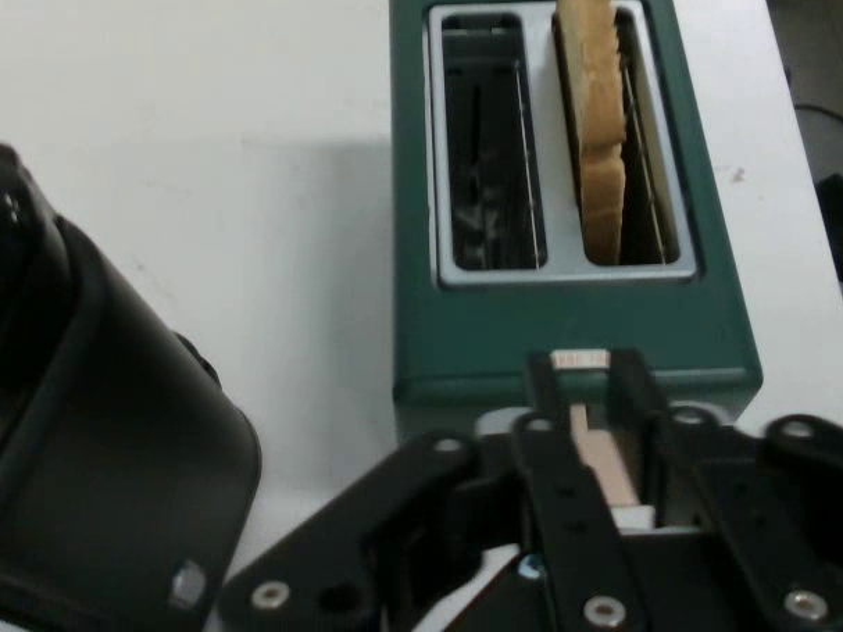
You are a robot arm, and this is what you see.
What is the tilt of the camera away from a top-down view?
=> 28 degrees.
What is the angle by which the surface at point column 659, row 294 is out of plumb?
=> 89 degrees.
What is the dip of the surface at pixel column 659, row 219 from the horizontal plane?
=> 83 degrees.
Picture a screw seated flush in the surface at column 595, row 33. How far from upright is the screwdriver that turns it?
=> 11 degrees.
